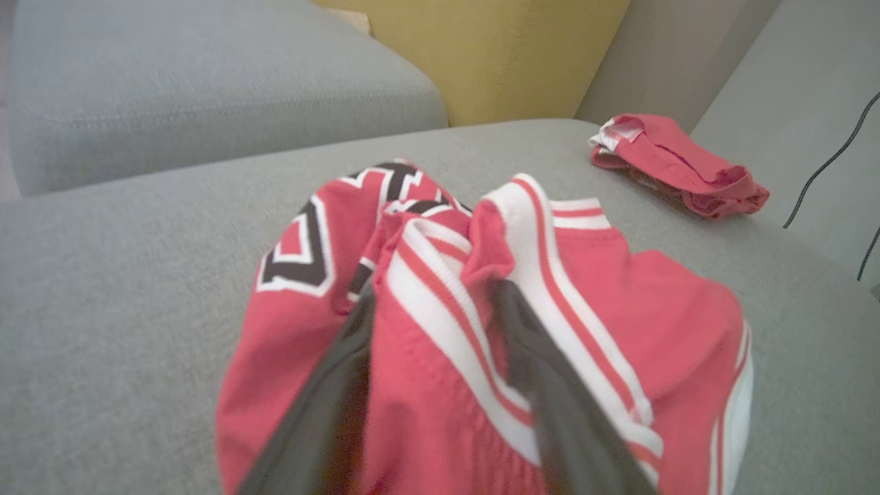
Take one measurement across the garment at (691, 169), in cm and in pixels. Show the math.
Actual size ≈ 17.7 cm
Edge pixels: (601, 126), (763, 204)
Size in the image = √((763 - 601)² + (204 - 126)²) = 180 px
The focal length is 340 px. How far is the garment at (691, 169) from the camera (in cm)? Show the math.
Distance = focal length · actual size / size in the image = 340 · 17.7 / 180 = 33.4 cm
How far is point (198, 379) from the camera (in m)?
0.119
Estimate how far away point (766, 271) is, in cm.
28.2
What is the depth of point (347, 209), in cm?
10.2
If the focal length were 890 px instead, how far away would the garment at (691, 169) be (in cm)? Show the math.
Distance = focal length · actual size / size in the image = 890 · 17.7 / 180 = 87.5 cm
